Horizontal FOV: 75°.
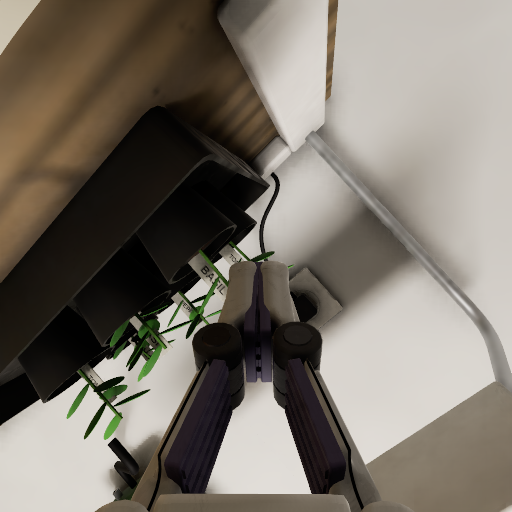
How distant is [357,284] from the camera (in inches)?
19.40

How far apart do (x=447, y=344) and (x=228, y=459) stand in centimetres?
40.7

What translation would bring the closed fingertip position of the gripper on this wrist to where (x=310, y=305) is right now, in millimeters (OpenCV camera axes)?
(77, 52, 341)

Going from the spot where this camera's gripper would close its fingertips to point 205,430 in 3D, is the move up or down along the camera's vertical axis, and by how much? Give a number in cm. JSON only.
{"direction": "down", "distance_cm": 2.3}

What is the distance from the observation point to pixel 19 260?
0.225m

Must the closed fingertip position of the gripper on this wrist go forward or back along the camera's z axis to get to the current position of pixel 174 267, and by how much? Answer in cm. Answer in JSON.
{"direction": "forward", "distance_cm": 10.8}

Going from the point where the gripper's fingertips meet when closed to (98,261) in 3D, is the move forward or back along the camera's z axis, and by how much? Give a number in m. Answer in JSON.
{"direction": "forward", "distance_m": 0.074}

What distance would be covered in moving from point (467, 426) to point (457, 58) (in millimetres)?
442

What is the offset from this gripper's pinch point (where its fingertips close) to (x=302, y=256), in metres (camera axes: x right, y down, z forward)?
(0.070, -0.018, 0.368)

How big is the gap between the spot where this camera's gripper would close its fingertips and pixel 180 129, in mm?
120

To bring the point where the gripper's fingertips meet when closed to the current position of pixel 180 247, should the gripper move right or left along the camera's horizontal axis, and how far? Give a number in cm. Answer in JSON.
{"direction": "left", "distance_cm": 5.6}

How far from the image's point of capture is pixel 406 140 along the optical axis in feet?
1.495

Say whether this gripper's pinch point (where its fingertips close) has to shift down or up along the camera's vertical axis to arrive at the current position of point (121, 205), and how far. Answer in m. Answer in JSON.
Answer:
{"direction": "up", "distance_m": 0.050}

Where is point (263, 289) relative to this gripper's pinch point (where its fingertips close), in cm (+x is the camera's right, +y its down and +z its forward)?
(0.2, -0.7, -1.3)

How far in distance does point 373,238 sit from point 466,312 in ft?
0.496

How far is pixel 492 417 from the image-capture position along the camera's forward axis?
30.5cm

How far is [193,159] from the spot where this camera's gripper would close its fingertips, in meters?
0.100

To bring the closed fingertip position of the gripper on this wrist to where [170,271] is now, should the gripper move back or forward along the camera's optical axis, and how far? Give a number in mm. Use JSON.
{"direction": "forward", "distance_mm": 113}

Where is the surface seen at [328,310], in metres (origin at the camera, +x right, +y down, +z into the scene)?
(0.109, 0.082, 0.497)

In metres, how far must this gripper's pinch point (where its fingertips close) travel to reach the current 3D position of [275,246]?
0.377
